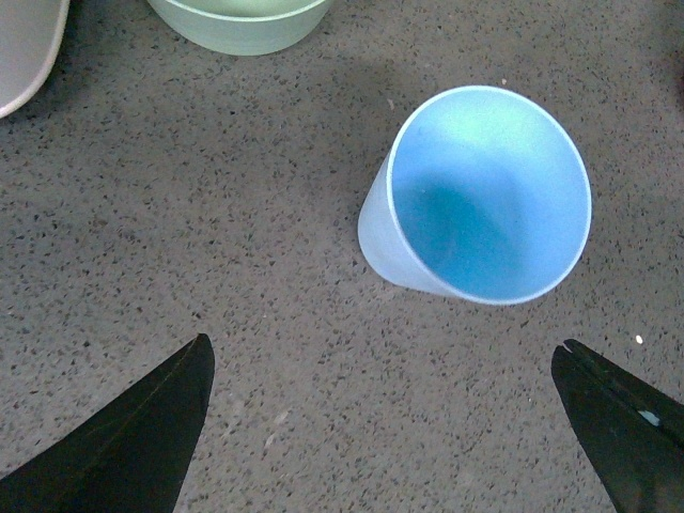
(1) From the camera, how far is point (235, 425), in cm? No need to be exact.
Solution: 20 cm
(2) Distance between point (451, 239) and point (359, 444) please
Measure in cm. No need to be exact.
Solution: 11 cm
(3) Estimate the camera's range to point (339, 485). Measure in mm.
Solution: 203 mm
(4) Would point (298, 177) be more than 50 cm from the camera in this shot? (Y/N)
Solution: N
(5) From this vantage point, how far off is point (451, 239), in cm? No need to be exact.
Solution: 23 cm
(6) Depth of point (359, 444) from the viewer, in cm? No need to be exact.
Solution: 21 cm
